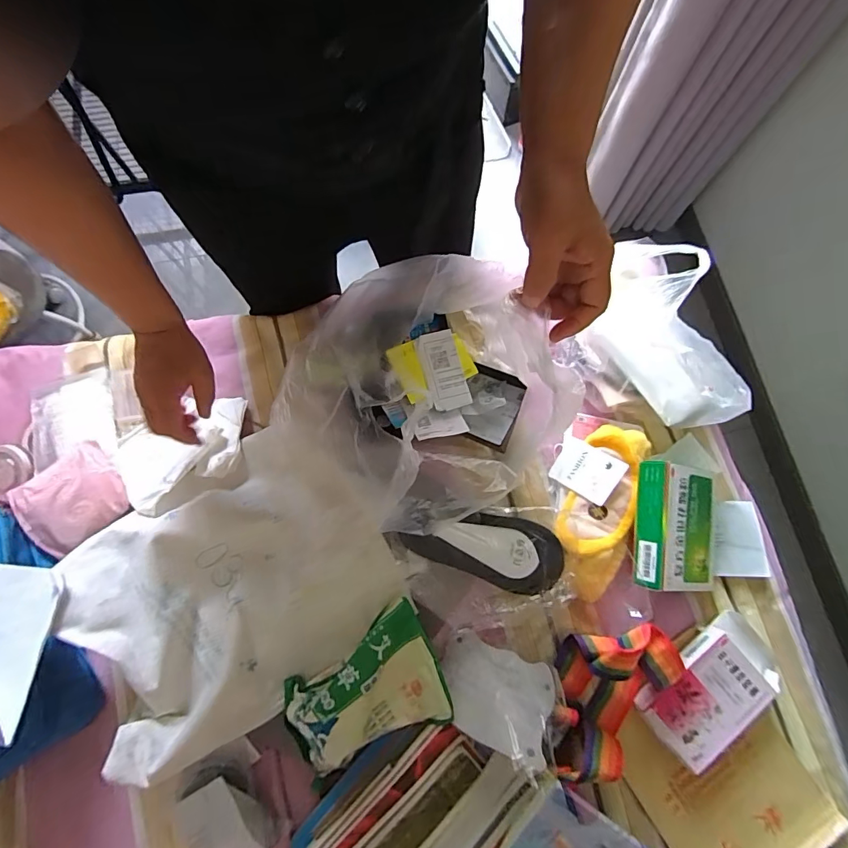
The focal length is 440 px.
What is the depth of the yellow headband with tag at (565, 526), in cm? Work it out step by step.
Endpoints: (629, 429), (581, 556)
Actual span ~ 17.8 cm
Span in pixels = sqrt((629 - 581)**2 + (556 - 429)**2) = 136 px
Depth = focal length * actual span / span in pixels = 440 * 17.8 / 136 = 57.6 cm
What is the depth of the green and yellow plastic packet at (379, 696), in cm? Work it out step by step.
Endpoints: (285, 719), (434, 656)
Actual span ~ 17.6 cm
Span in pixels = sqrt((434 - 285)**2 + (719 - 656)**2) = 162 px
Depth = focal length * actual span / span in pixels = 440 * 17.6 / 162 = 47.8 cm
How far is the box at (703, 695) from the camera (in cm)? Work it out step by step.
Endpoints: (661, 742), (763, 642)
Actual span ~ 17.1 cm
Span in pixels = sqrt((763 - 661)**2 + (742 - 642)**2) = 143 px
Depth = focal length * actual span / span in pixels = 440 * 17.1 / 143 = 52.6 cm
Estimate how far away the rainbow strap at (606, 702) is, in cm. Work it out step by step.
Endpoints: (609, 636), (609, 782)
Actual span ~ 16.9 cm
Span in pixels = 782 - 636 = 146 px
Depth = focal length * actual span / span in pixels = 440 * 16.9 / 146 = 50.9 cm
